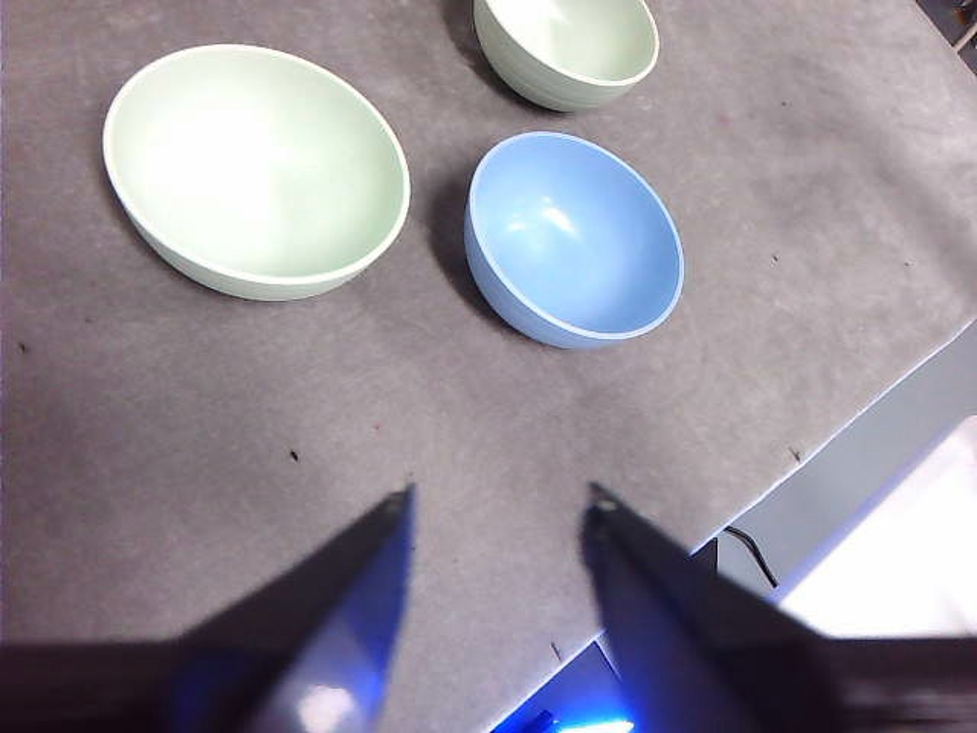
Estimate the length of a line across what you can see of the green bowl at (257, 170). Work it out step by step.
Real size ≈ 13.7 cm
Edges: (150, 65), (357, 272)
Apparent size = √((357 − 150)² + (272 − 65)²) = 293 px
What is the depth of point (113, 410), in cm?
31.1
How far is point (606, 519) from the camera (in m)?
0.10
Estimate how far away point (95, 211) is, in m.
0.35
